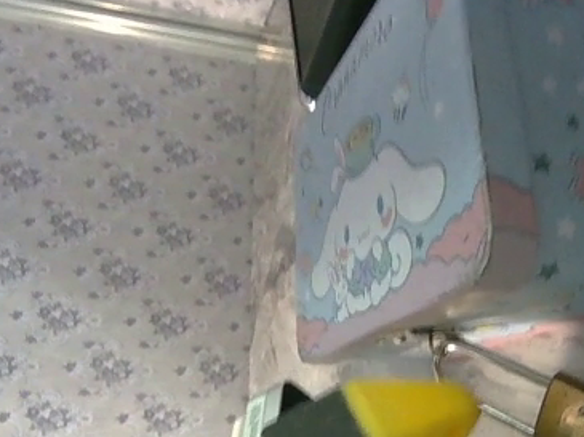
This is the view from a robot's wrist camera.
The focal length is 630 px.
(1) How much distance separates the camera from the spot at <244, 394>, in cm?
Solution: Around 76.7 centimeters.
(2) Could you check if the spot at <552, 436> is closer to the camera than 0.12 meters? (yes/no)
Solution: No.
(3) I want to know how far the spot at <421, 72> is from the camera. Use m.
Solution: Maybe 0.207 meters.
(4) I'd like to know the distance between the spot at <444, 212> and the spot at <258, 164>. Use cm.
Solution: Best guess: 60.6 centimeters.
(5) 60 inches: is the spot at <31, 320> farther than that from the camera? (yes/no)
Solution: No.
